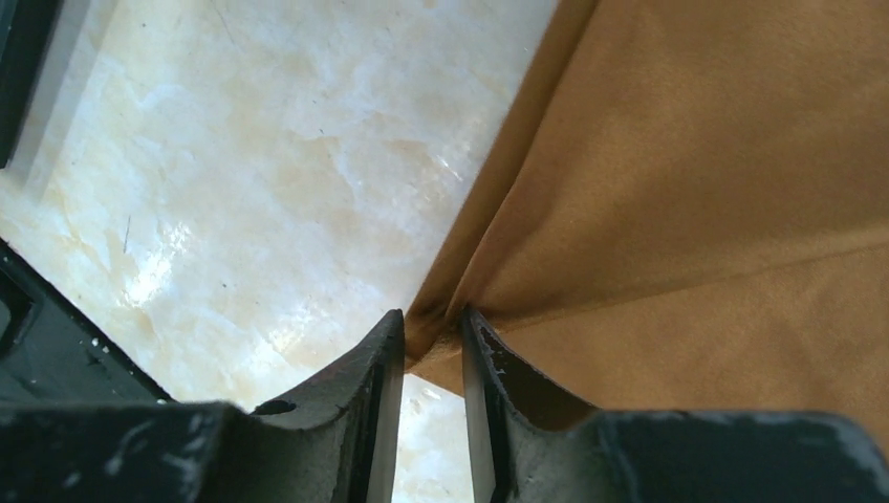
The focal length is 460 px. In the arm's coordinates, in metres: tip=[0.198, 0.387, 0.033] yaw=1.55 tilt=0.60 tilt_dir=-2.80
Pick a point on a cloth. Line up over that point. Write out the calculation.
Cloth: at (665, 252)
Where the gripper would land: (440, 304)
Gap right in the image ≈ 0.069 m
Gap up in the image ≈ 0.025 m
Image right, in the arm's axes = (cos(yaw), sin(yaw)) = (cos(1.55), sin(1.55)) = (0.021, 1.000)
Image up, in the arm's axes = (-sin(yaw), cos(yaw)) = (-1.000, 0.021)
Move = gap right × image right + gap up × image up = 0.069 × (0.021, 1.000) + 0.025 × (-1.000, 0.021) = (-0.024, 0.070) m
Goal = tip + move = (0.198, 0.387) + (-0.024, 0.070) = (0.174, 0.457) m
Length of the move = √((-0.024)² + 0.070²) = 0.074 m
Lined up before moving (within 0.02 m)? 0.074 ≥ 0.02, so no
